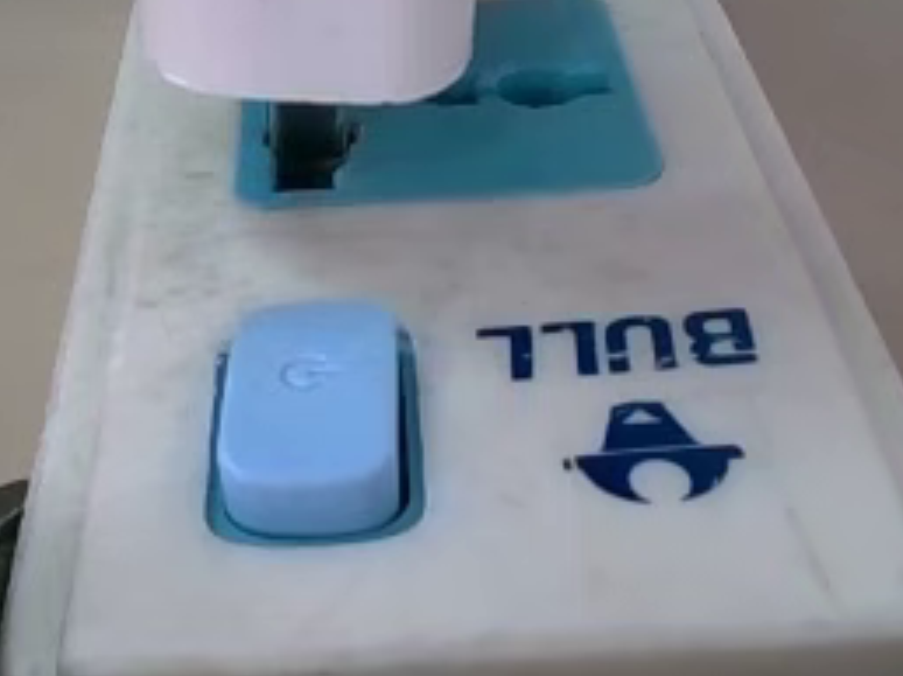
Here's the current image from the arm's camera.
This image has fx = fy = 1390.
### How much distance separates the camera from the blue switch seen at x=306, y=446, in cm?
7.7

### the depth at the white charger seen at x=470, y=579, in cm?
7.4

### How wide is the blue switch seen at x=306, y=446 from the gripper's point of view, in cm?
1.0

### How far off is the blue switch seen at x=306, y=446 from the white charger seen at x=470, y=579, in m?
0.012

